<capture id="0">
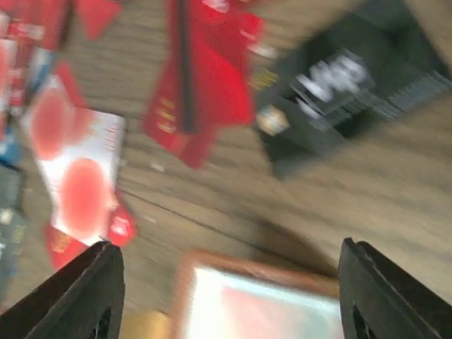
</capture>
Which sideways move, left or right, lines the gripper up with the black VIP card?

right

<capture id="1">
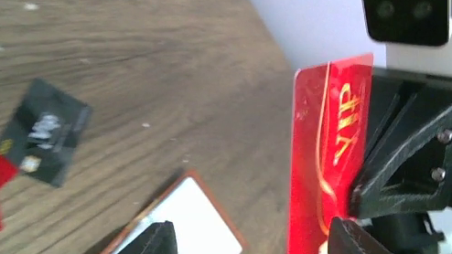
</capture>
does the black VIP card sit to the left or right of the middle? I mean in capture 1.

left

